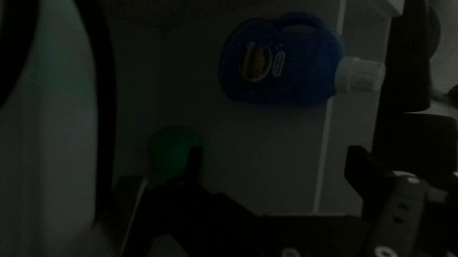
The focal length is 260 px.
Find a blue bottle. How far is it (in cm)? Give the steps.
Position in the image: (283, 67)
Opposite edges: (220, 56), (372, 61)
Span in the image = √((372 − 220)² + (61 − 56)²) = 152 px
Actual span ≈ 11.8 cm
Distance from the camera = focal length × actual span ÷ span in the image = 260 × 11.8 ÷ 152 = 20.2 cm
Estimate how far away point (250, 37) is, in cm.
21.6
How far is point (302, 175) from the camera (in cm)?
22.3
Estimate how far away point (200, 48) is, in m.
0.307
